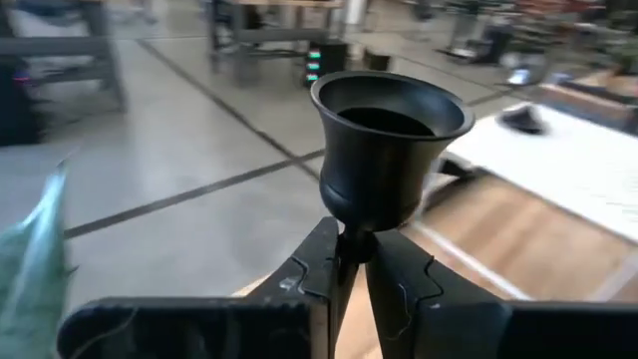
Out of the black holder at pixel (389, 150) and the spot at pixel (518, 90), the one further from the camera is the spot at pixel (518, 90).
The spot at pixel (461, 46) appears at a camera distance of 482cm.
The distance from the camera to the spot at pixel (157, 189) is 191cm.
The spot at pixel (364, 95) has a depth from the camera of 9cm.
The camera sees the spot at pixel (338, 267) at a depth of 8cm.
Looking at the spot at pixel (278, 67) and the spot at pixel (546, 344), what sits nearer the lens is the spot at pixel (546, 344).
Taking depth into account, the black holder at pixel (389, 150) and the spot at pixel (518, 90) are 500cm apart.
